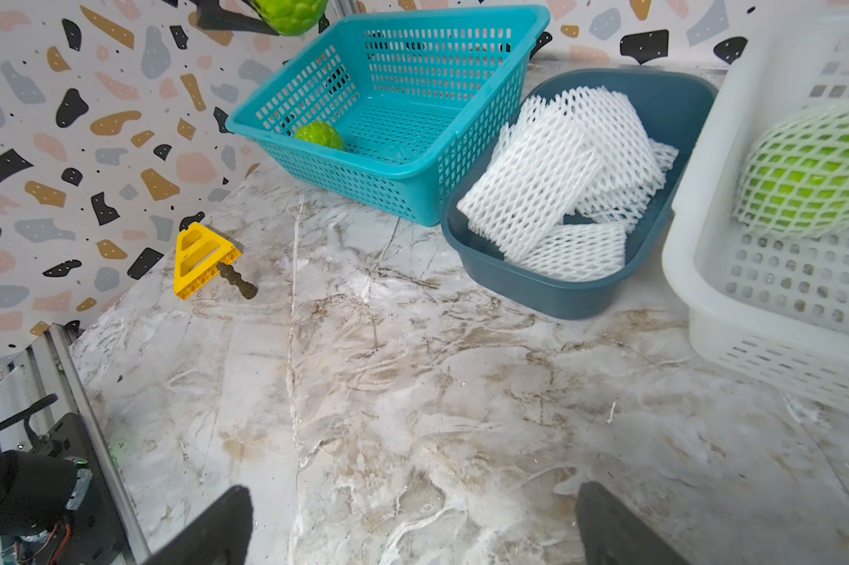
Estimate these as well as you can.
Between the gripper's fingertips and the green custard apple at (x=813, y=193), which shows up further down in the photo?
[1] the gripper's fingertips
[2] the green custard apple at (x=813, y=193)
[1]
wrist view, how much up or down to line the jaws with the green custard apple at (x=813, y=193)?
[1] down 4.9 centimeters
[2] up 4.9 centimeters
[2]
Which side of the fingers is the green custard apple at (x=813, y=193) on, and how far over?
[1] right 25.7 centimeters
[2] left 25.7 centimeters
[1]
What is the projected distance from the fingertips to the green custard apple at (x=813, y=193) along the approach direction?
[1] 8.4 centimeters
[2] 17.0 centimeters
[2]
